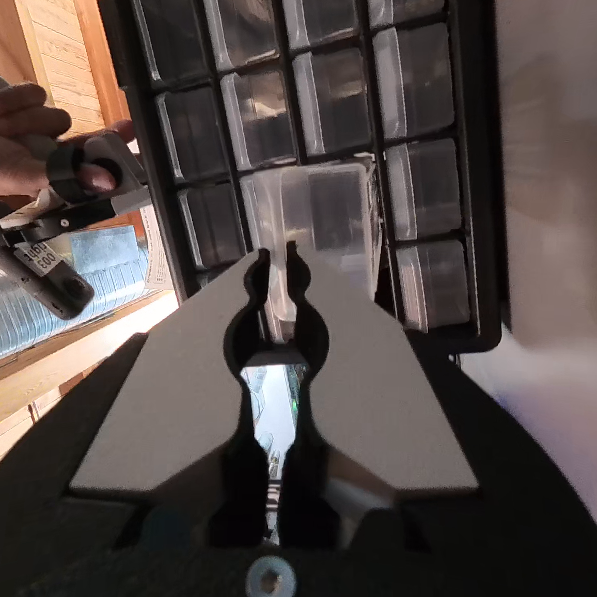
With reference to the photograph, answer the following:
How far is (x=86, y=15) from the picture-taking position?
4.00 m

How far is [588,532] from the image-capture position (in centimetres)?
6.1

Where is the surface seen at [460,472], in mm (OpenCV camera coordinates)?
(26, 28, 68)

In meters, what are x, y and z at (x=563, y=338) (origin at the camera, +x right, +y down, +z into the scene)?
(0.105, 0.016, 0.173)

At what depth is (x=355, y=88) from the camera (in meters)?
0.24

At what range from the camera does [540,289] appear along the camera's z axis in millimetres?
194

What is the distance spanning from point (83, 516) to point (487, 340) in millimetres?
242

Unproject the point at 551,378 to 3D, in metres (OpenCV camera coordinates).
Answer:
(0.113, 0.036, 0.194)

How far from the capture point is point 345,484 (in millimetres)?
69

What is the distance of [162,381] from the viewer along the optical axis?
0.08 metres

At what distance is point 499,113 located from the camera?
0.747 feet

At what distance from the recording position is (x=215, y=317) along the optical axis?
10.0 centimetres

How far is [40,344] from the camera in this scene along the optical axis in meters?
2.82

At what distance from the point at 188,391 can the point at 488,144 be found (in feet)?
0.71
